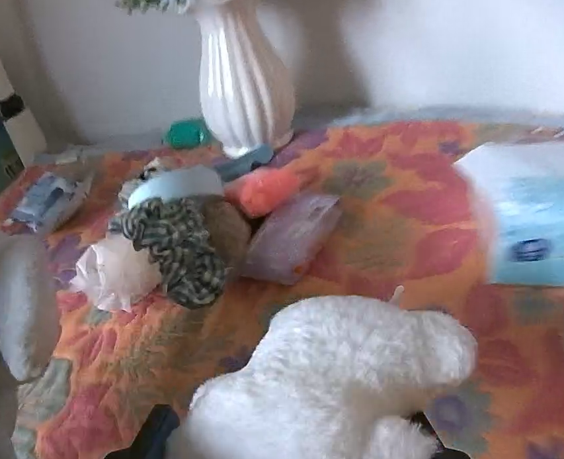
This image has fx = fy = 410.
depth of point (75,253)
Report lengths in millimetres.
Roughly 328 millimetres.
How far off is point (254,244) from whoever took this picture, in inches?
The camera is 10.3 inches from point (254,244).
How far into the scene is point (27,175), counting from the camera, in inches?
Close to 18.7 inches.
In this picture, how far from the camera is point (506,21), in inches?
About 13.4 inches from the camera.
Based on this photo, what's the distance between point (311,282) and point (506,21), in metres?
My estimate is 0.347 metres.
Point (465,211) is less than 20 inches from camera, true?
Yep
